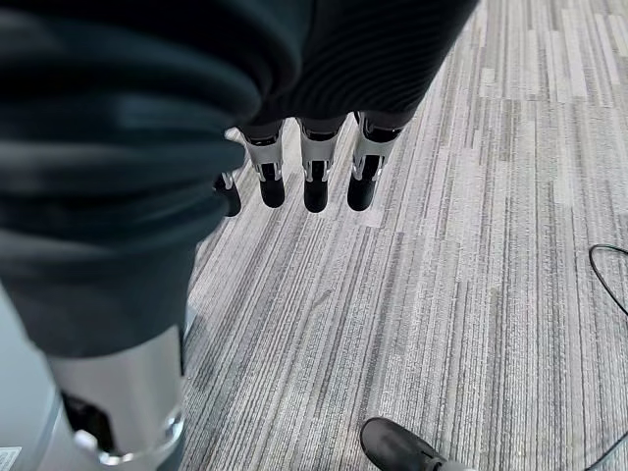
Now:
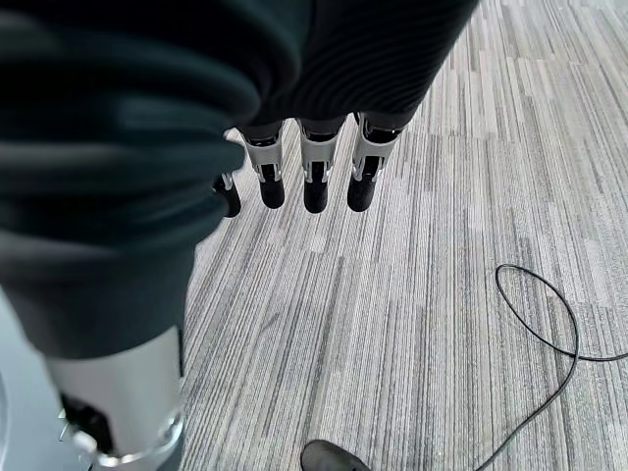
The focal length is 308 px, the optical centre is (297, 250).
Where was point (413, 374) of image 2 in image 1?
[487, 363]
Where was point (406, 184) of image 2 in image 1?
[478, 154]
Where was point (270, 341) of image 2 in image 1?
[322, 318]
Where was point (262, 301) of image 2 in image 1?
[313, 277]
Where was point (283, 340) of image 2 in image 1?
[335, 318]
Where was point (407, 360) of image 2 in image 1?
[480, 347]
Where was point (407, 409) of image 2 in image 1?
[480, 401]
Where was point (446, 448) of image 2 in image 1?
[528, 448]
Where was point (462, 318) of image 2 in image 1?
[547, 304]
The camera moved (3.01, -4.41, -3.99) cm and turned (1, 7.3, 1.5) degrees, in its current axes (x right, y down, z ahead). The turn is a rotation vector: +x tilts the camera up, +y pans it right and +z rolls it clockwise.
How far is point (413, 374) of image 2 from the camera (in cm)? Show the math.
Same point in image 1: (487, 363)
Lens distortion: small
With the camera's turn undone = (487, 363) rotated by (-1, -7.3, -1.5) degrees = (440, 357)
Parallax in x = 440 - 413 = 27 px
Pixels from centre = 440 - 297 = 143 px
Depth = (focal length × move right - pixels from centre × move ahead) / parallax = (308 × 3.01 - 143 × (-3.99)) / 27 = (927.08 - (-570.57)) / 27 = 1497.65 / 27 = 55.5 cm
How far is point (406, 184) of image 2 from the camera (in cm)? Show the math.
Same point in image 1: (478, 154)
Lens distortion: small
With the camera's turn undone = (478, 154) rotated by (-1, -7.3, -1.5) degrees = (426, 162)
Parallax in y = 162 - 184 = -22 px
Pixels from centre = 162 - 250 = -88 px
Depth = (focal length × move down - pixels from centre × move ahead) / parallax = (308 × (-4.41) - (-88) × (-3.99)) / (-22) = (-1358.28 - 351.12) / (-22) = -1709.4 / (-22) = 77.7 cm
